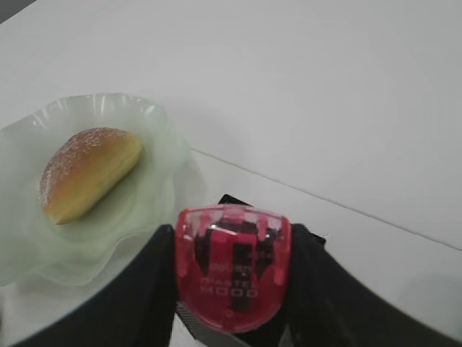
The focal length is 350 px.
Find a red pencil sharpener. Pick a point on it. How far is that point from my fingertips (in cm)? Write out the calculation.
Where the fingertips would meet: pixel (229, 234), depth ≈ 12.1 cm
Red pencil sharpener: pixel (232, 266), depth ≈ 10.7 cm
Ahead = object depth - fingertip depth = 10.7 - 12.1 = -1.4 cm
Right of the fingertips ≈ 0.1 cm
Down from the fingertips ≈ 0.7 cm
Distance = sqrt(ahead^2 + right^2 + down^2) = sqrt((-1.4)^2 + 0.1^2 + 0.7^2) = 1.6 cm
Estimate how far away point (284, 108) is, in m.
0.44
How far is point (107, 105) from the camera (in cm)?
40.9
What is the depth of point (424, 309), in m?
0.28
